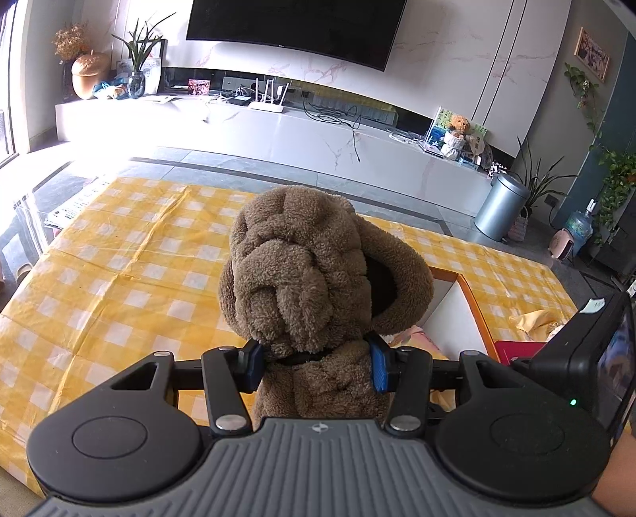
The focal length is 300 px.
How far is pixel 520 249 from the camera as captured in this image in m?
1.707

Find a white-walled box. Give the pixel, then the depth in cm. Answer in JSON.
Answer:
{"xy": [473, 302], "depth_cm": 29.0}

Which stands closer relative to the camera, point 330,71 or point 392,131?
point 330,71

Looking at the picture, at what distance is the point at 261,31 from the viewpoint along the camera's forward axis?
49.47 inches

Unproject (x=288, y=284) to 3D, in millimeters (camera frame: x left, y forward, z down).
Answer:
(11, 109, 7)

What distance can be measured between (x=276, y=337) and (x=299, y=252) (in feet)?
0.113

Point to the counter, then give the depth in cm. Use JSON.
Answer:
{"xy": [119, 278], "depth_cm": 33.5}

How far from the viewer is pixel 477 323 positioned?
0.272 meters

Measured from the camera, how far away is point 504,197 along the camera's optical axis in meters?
1.529

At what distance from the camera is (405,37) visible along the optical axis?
4.345 ft

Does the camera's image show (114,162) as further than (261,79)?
No

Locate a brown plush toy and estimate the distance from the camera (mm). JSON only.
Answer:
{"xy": [314, 275], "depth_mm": 111}

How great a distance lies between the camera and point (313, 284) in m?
0.109

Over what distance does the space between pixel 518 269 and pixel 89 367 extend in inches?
33.18

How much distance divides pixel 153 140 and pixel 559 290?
2.119m

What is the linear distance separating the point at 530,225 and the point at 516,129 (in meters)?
0.904

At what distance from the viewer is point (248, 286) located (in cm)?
11.1

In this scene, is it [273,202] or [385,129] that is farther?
[385,129]

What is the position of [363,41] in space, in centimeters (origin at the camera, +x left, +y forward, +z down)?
(-24.7, 129.1, -125.5)

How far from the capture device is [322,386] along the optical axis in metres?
0.113
